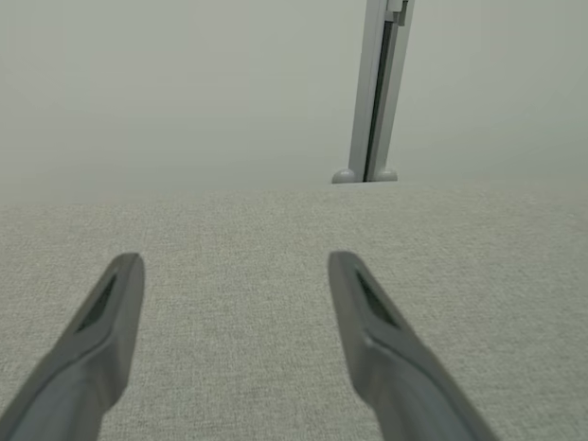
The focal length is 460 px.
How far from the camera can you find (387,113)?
0.790 meters

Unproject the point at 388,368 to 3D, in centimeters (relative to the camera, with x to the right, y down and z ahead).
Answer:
(1.6, 2.5, 7.9)

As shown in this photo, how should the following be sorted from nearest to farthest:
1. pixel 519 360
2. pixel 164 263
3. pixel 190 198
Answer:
pixel 519 360, pixel 164 263, pixel 190 198

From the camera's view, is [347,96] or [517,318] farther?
[347,96]

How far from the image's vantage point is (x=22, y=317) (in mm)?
276

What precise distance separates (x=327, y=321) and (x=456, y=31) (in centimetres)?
62.1

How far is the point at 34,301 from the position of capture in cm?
28.9

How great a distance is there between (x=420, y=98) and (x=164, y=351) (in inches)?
26.00

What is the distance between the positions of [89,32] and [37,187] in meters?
0.281

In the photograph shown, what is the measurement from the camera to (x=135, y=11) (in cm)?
65.9

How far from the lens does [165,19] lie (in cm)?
67.0

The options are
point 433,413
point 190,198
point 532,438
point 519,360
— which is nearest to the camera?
point 433,413

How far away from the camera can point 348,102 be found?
2.538ft

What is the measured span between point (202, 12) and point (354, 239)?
1.570 ft

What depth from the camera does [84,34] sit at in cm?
66.1

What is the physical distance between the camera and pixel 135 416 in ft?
0.714

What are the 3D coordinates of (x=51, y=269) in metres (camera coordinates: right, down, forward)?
(-0.177, 0.036, 0.324)

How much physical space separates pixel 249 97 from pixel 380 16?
23.1 centimetres

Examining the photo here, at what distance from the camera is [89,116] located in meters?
0.720

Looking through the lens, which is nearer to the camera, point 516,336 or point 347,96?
point 516,336

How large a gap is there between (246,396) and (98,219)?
0.242 meters

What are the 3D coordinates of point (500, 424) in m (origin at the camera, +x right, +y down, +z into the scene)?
(0.100, 0.099, 0.227)
